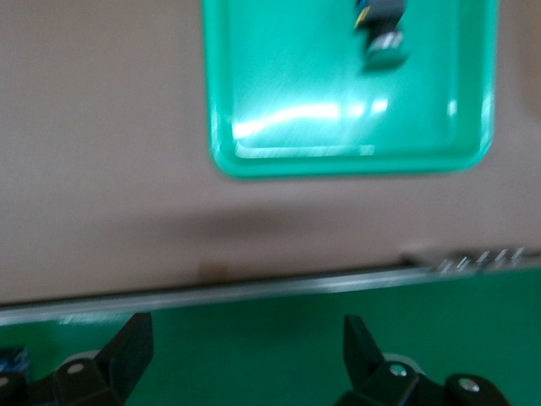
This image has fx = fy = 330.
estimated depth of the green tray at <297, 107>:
0.312m
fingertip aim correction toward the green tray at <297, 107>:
0.037m to the right / 0.134m up
